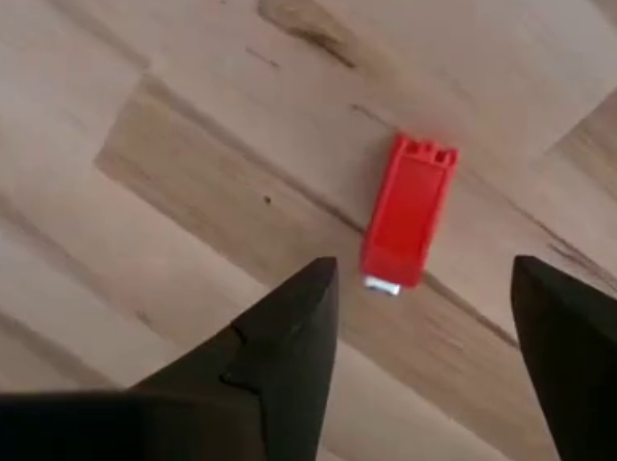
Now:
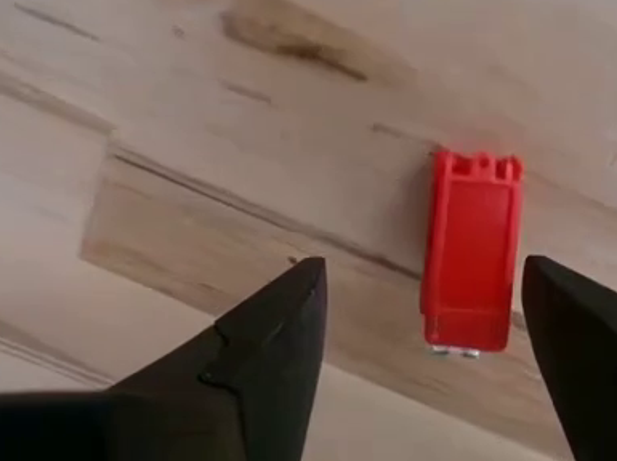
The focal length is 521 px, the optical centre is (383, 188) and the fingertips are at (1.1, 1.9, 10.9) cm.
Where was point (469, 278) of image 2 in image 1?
[399, 233]
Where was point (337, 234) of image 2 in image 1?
[304, 183]
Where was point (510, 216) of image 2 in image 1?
[439, 192]
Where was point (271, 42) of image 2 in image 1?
[290, 25]
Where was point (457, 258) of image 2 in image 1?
[393, 216]
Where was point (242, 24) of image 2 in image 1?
[271, 7]
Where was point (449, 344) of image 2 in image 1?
[374, 283]
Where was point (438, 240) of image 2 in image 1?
[383, 200]
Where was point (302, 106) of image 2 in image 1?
[302, 78]
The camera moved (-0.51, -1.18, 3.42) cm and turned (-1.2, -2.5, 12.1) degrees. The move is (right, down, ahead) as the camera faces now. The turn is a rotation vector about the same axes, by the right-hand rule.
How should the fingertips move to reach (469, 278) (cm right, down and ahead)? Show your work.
In image 1: (399, 233)
Lens distortion: small
With the camera's turn undone = (399, 233) rotated by (1.2, 2.5, -12.1) degrees = (430, 215)
Shift in y = 215 - 278 = -63 px
Pixels from centre = 215 - 188 = 27 px
Depth = (focal length * move down - pixels from centre * move ahead) / shift = (521 * (-1.18) - 27 * 3.42) / (-63) = (-614.78 - 92.34) / (-63) = -707.12 / (-63) = 11.2 cm
Right of the camera = (x - centre x) * depth / focal length = (469 - 383) * 11.2 / 521 = 1.8 cm
Down from the camera = (y - centre y) * depth / focal length = (278 - 188) * 11.2 / 521 = 1.9 cm
From the fingertips = (right, down, depth) - fingertips = (1.8, 1.9, 11.2) - (1.1, 1.9, 10.9) = (0.7, 0.0, 0.3) cm
Between the fingers? yes
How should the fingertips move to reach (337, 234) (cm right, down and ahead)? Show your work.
In image 1: (304, 183)
Lens distortion: small
With the camera's turn undone = (304, 183) rotated by (1.2, 2.5, -12.1) degrees = (327, 186)
Shift in y = 186 - 234 = -48 px
Pixels from centre = 186 - 188 = -2 px
Depth = (focal length * move down - pixels from centre * move ahead) / shift = (521 * (-1.18) - (-2) * 3.42) / (-48) = (-614.78 - (-6.84)) / (-48) = -607.94 / (-48) = 12.7 cm
Right of the camera = (x - centre x) * depth / focal length = (337 - 383) * 12.7 / 521 = -1.1 cm
Down from the camera = (y - centre y) * depth / focal length = (234 - 188) * 12.7 / 521 = 1.1 cm
From the fingertips = (right, down, depth) - fingertips = (-1.1, 1.1, 12.7) - (1.1, 1.9, 10.9) = (-2.2, -0.8, 1.8) cm
Between the fingers? no
